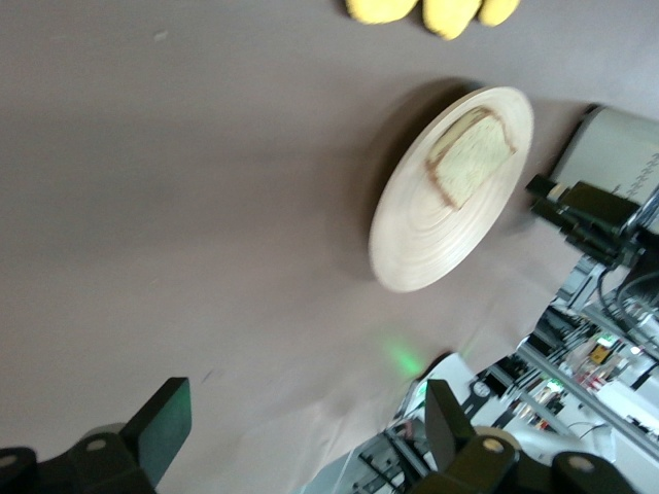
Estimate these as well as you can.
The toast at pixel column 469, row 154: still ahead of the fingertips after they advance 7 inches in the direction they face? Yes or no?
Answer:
Yes.
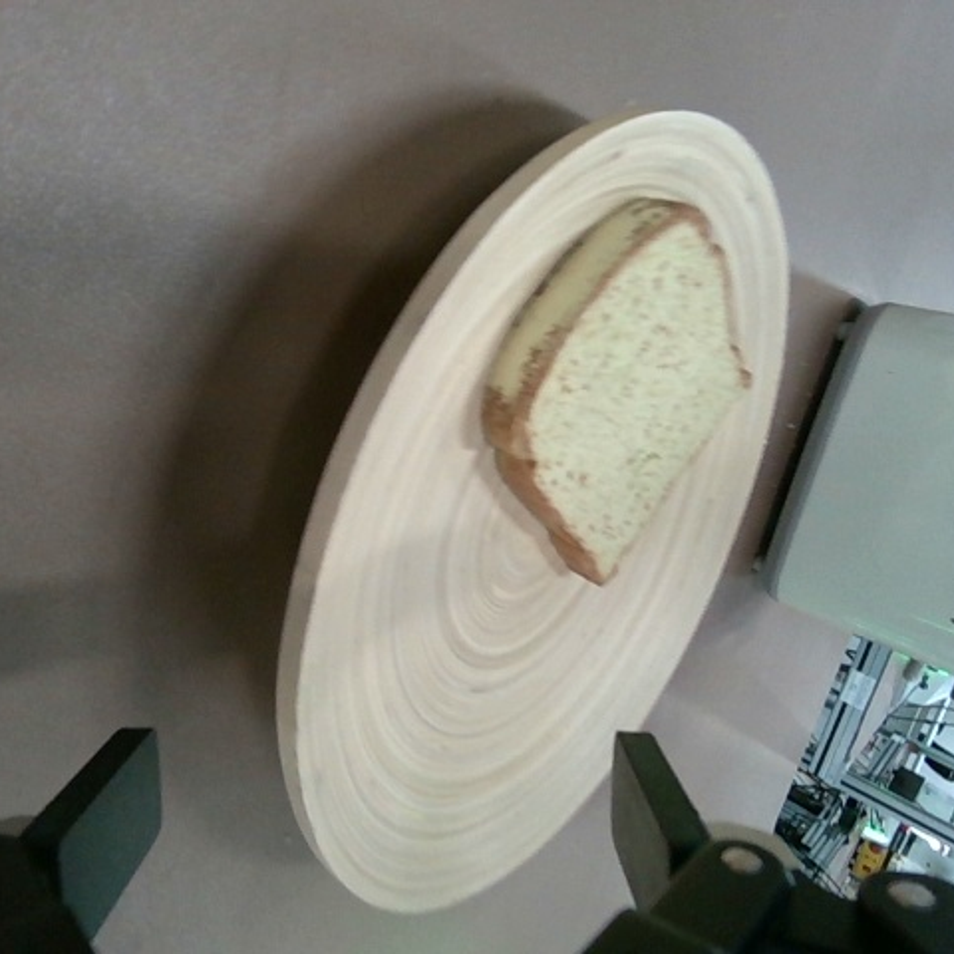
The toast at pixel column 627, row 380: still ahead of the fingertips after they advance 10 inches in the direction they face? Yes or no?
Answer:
No.
